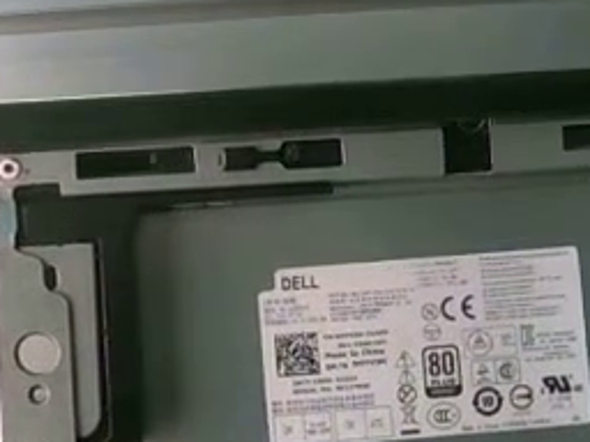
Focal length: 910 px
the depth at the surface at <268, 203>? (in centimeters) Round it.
I'd say 22 cm.
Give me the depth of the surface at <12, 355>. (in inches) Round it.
Maybe 8 in.
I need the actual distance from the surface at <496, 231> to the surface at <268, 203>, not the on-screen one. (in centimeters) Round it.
They're about 5 cm apart.
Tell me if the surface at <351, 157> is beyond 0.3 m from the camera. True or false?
False
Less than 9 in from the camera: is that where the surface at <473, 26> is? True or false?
False
